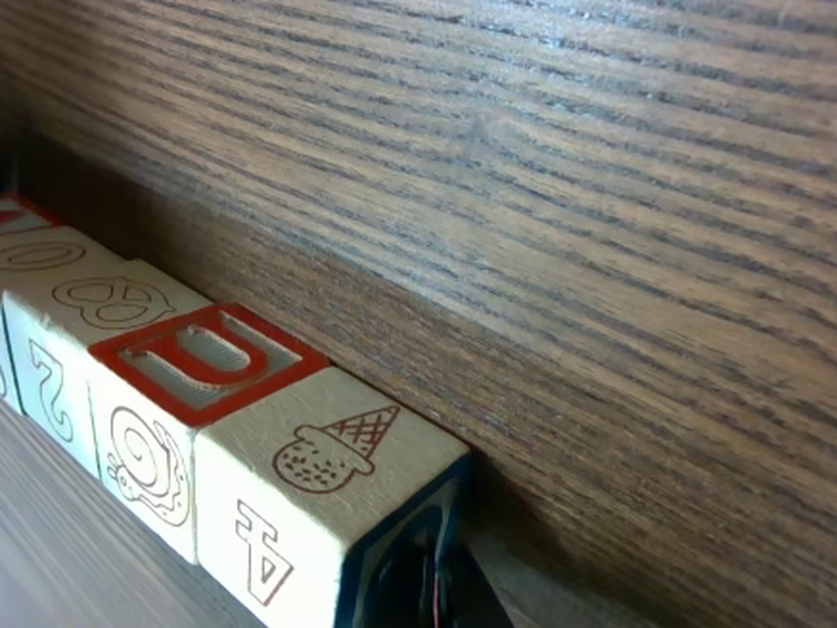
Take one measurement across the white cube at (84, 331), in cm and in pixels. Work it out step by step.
Physical span ~ 3.7 cm
Edge pixels: (31, 415), (130, 260)
Span in pixels = sqrt((130 - 31)**2 + (415 - 260)**2) = 184 px
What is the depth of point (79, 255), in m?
0.135
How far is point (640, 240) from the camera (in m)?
0.072
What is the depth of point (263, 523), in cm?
8.5
